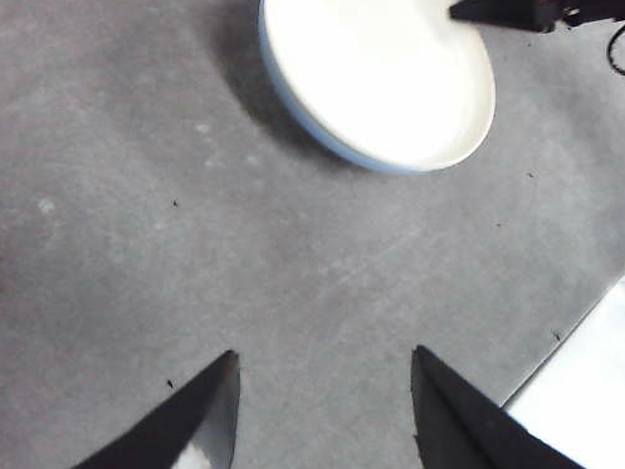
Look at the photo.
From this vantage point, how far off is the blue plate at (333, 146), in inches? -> Somewhere near 16.8 in.
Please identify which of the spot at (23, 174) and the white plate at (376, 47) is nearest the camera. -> The spot at (23, 174) is the nearer one.
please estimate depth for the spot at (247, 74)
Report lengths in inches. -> The depth is 18.5 in.
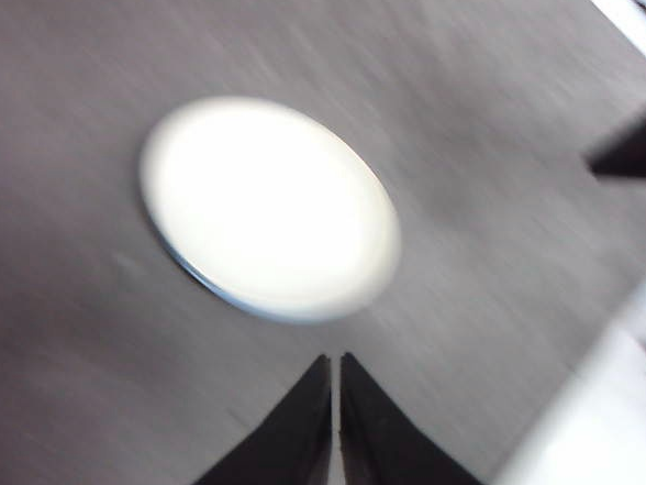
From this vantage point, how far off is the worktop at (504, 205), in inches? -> Somewhere near 21.9 in.
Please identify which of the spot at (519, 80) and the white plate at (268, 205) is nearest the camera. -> The white plate at (268, 205) is the nearer one.
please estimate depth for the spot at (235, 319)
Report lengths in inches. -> The depth is 15.3 in.
